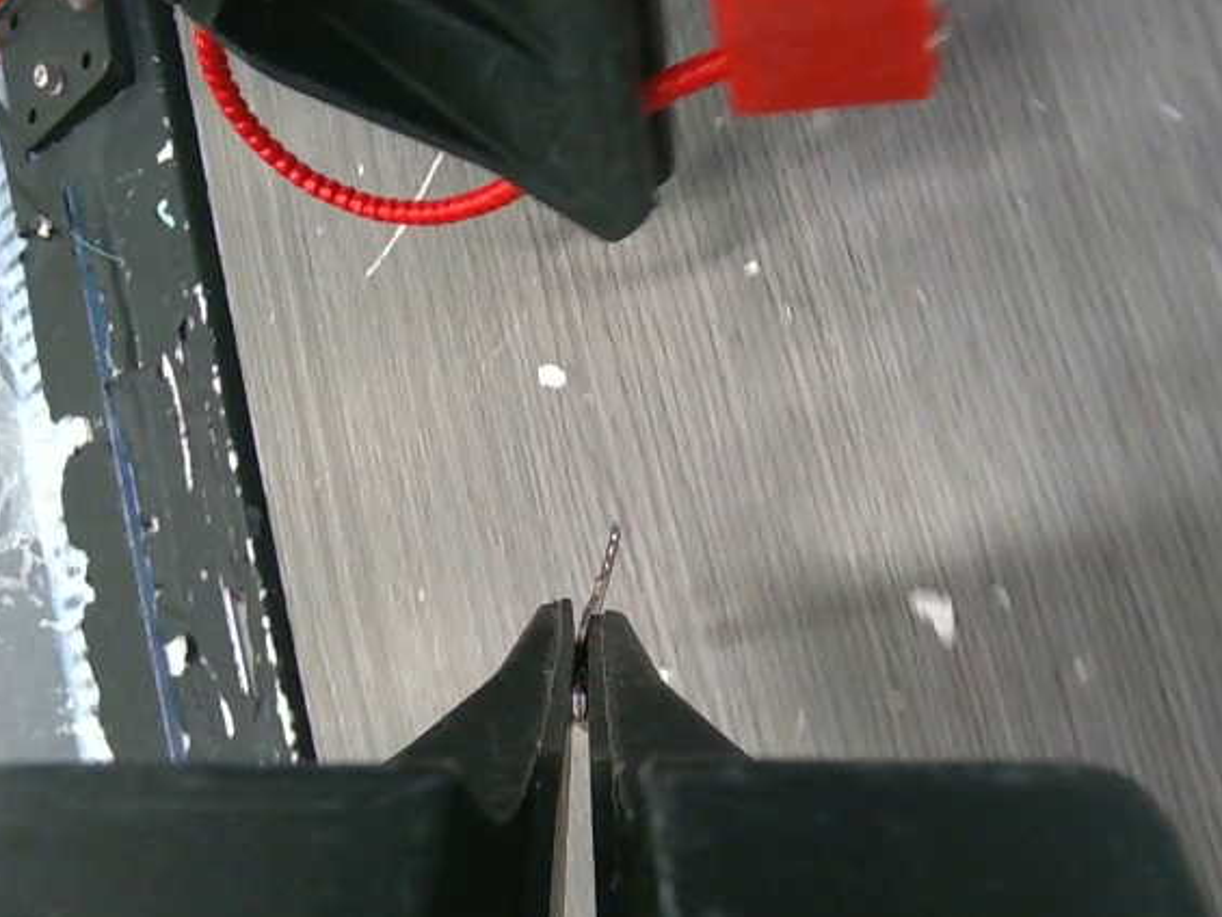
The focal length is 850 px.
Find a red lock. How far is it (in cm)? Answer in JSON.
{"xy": [801, 50], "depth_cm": 12.3}
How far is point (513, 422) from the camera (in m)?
0.221
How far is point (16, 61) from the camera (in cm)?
32.7
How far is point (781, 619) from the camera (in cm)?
18.6
